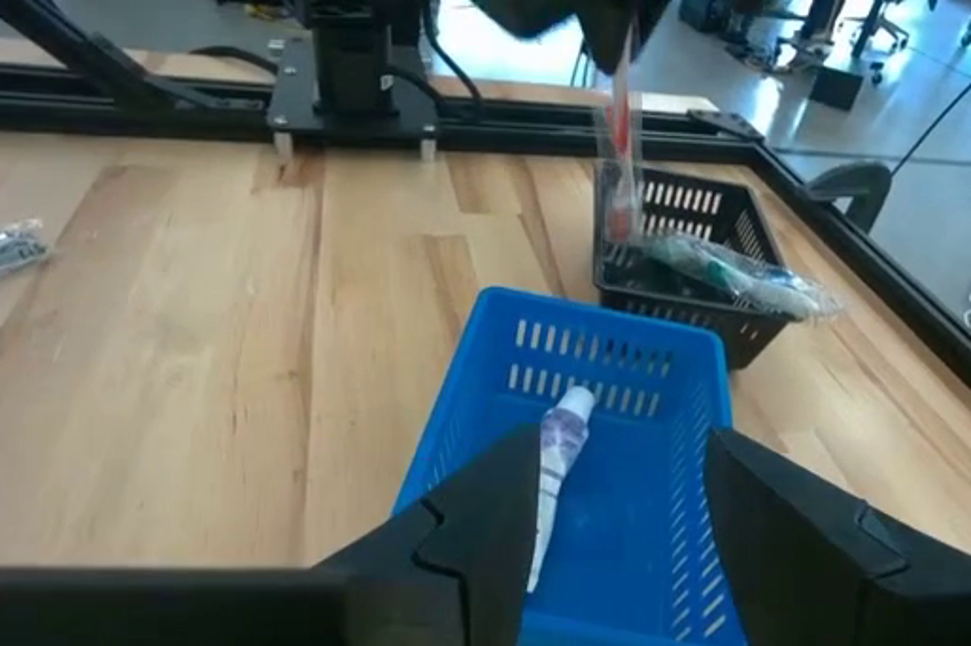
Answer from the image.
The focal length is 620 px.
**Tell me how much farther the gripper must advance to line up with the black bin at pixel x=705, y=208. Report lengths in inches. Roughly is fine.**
14

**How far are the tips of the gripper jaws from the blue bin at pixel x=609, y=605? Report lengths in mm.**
149

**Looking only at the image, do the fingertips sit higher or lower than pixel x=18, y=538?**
higher

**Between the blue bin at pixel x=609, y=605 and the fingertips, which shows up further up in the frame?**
the fingertips

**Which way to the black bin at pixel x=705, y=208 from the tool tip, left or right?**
right

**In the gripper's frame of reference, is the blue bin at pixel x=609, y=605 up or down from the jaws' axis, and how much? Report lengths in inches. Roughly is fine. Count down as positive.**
5

